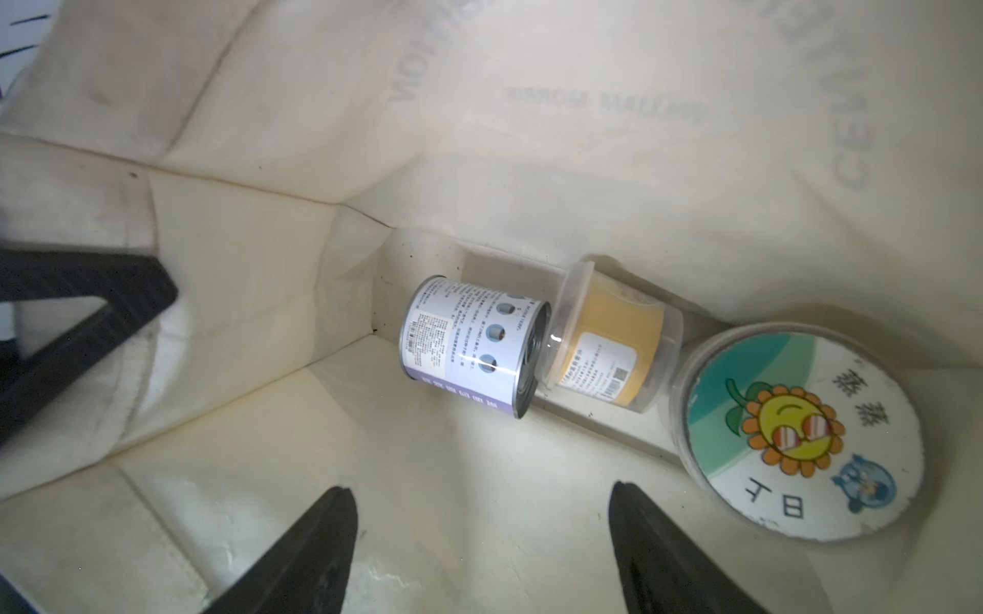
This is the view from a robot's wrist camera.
> Seen from the camera, does reaching the white printed label at (602, 363) from its right put the hand between the yellow sunflower label at (804, 427) and the white printed label at (602, 363)?
[A] no [B] yes
[B]
> With x counting up from the image's left edge, would assigning the yellow sunflower label at (804, 427)'s x to the white printed label at (602, 363) by mistake give an x that is too small or too large?
[A] too large [B] too small
[A]
